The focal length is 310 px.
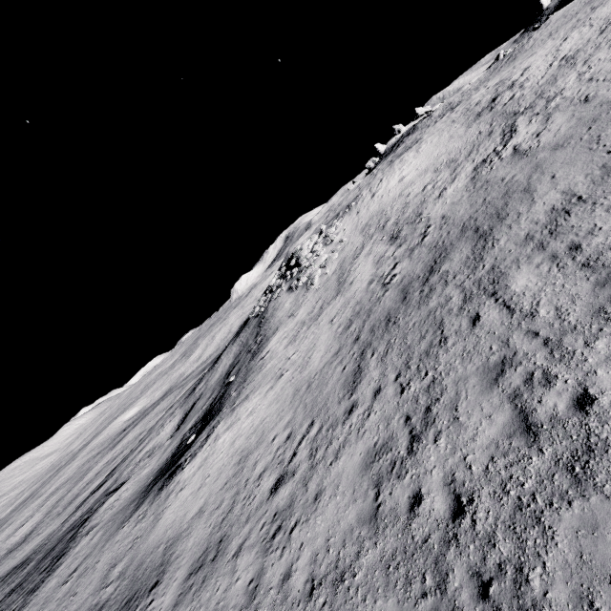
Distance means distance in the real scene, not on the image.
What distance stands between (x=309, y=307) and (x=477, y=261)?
13.1 m

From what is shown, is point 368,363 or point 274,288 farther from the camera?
point 274,288

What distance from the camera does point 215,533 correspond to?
38.2 ft

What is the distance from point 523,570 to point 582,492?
164 cm

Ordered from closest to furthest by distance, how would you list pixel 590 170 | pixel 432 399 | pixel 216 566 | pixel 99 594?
1. pixel 432 399
2. pixel 216 566
3. pixel 590 170
4. pixel 99 594

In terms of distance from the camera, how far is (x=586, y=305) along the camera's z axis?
7.66 m

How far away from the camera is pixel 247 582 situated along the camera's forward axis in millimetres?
8750

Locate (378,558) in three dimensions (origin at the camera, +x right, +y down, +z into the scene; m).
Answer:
(1.61, 5.59, 6.73)

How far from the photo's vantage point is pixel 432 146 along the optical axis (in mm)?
27719

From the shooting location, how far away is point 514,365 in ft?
25.8

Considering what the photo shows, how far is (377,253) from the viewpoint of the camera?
811 inches

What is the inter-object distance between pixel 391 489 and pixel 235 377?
1940cm

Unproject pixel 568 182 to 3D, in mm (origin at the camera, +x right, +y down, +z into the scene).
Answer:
(9881, -4609, 11477)

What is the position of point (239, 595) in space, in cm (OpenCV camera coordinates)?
(-187, 818, 862)

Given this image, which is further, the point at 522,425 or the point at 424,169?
the point at 424,169

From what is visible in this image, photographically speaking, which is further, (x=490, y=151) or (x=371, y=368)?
(x=490, y=151)

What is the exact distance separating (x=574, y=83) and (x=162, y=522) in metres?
31.6

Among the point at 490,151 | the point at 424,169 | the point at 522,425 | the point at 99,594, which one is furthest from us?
the point at 424,169

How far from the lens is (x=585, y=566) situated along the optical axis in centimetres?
452

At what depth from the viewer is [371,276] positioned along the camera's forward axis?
1891cm

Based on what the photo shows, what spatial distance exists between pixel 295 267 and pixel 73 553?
28.5 meters

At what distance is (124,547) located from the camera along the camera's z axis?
51.2 feet

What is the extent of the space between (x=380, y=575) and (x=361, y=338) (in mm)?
9205
